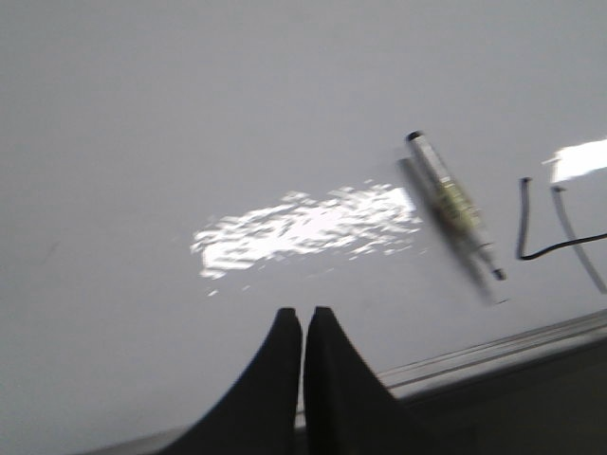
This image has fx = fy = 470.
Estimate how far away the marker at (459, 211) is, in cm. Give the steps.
True span ~ 12.8 cm
Endpoints: (406, 137), (505, 274)
Span in pixels = sqrt((505 - 406)**2 + (274 - 137)**2) = 169 px
Distance = focal length * true span / span in pixels = 470 * 12.8 / 169 = 35.6 cm
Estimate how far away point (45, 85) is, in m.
0.361
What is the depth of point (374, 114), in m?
0.402
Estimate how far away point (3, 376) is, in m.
0.263
